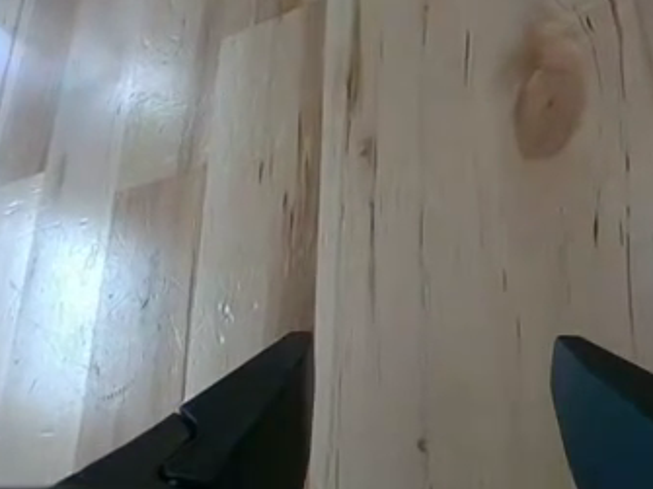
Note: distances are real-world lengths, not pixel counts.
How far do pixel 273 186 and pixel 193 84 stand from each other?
6.5 cm

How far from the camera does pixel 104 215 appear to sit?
0.249 metres

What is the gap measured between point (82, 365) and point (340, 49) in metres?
0.140

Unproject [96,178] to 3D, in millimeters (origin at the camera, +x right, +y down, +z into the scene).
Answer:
(-90, -26, 259)

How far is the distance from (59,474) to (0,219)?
122 millimetres

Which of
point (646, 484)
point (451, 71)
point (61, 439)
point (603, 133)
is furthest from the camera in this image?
point (61, 439)

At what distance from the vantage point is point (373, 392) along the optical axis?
0.164 m

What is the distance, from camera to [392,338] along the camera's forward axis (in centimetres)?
16.5

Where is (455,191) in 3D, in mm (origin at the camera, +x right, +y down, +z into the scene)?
(35, -14, 167)

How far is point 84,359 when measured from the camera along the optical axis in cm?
23.0

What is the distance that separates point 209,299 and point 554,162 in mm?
114

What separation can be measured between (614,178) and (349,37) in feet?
0.330

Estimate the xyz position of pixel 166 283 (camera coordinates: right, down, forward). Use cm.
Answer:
(-5.3, 1.3, 21.8)

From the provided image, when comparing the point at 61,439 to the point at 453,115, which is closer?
the point at 453,115

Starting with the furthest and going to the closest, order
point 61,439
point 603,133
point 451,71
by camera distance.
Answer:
point 61,439, point 451,71, point 603,133

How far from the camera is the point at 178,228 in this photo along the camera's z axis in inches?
8.80

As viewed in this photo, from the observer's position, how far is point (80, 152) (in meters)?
0.270

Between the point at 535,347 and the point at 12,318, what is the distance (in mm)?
208

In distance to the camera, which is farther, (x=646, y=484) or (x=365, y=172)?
(x=365, y=172)

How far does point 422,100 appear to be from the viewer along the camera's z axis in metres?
0.182

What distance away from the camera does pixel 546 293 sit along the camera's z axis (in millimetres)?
145

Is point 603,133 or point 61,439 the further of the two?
point 61,439

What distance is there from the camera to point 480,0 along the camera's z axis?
182mm
